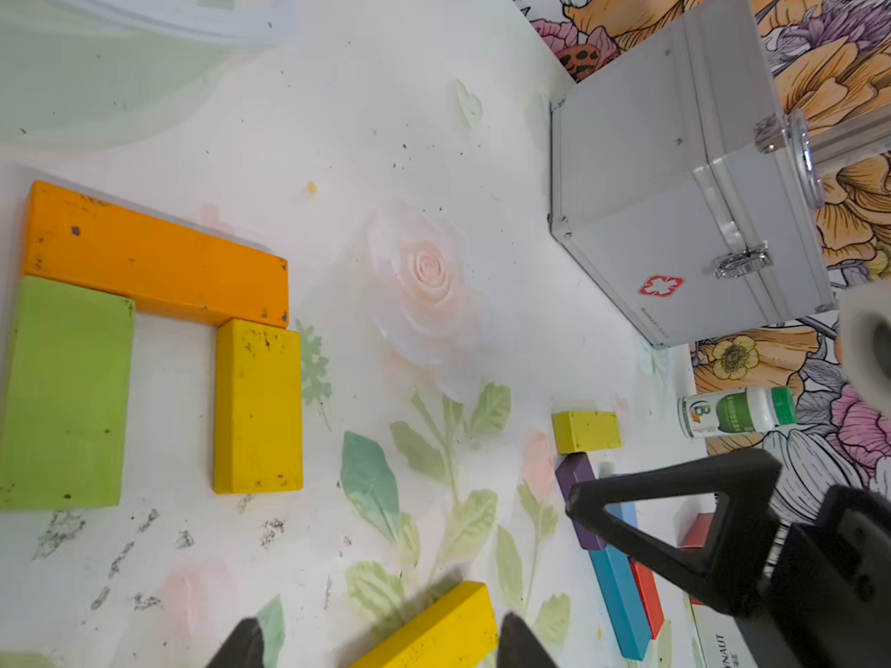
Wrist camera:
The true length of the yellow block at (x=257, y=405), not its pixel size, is 2.3 in.
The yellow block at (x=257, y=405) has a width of 1.2 in.
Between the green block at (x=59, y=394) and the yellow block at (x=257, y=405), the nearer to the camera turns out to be the green block.
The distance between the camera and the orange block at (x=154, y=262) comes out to 6.3 in.
